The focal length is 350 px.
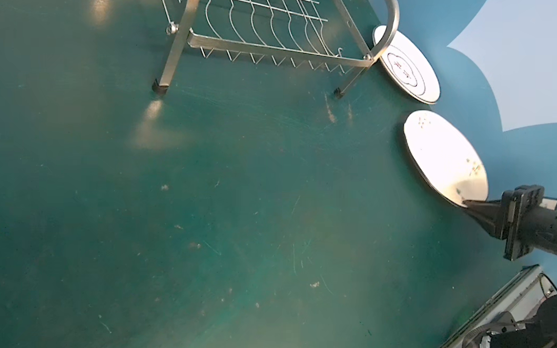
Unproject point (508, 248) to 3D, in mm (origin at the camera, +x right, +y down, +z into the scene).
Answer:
(344, 104, 537)

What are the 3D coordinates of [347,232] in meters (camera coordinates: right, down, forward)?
(0.085, 0.068, 0.444)

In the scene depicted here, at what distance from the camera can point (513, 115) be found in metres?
0.707

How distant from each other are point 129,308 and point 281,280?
0.147m

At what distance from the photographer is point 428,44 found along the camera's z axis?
810mm

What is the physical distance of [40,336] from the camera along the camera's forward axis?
0.790 feet

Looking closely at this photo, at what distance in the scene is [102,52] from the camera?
358mm

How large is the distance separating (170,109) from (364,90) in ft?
1.201

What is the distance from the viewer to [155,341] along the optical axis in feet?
0.911

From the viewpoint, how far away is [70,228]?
0.278m

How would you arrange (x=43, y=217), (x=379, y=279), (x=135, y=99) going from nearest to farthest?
(x=43, y=217)
(x=135, y=99)
(x=379, y=279)

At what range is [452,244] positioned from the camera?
0.561 meters

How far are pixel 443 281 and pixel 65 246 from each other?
1.546ft

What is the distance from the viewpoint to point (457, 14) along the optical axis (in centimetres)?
76.1

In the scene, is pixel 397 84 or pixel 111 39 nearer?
pixel 111 39

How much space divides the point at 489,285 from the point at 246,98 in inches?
18.52

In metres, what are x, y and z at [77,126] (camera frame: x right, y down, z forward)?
(-0.179, -0.039, 0.313)

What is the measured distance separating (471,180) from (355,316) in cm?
40.7

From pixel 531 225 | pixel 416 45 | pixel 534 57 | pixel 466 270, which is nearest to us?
pixel 531 225

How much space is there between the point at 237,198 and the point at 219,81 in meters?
0.145

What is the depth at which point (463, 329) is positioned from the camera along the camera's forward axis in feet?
1.587

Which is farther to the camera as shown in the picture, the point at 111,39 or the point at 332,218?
the point at 332,218

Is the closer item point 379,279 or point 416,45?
point 379,279
